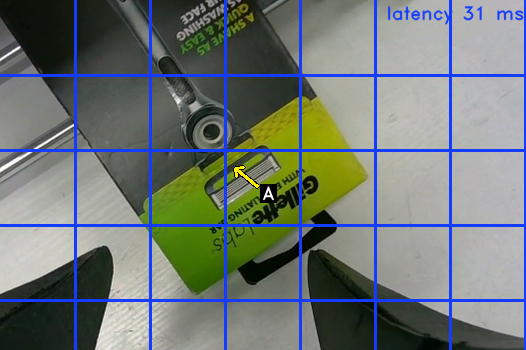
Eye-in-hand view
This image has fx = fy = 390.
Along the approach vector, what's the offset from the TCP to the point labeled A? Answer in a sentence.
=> The fingertips would come level with the point labeled A after a forward move of 42 millimetres.
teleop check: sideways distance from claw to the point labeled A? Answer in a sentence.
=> Measured left/right from the fingertips, the point labeled A sits 9 millimetres to the right.
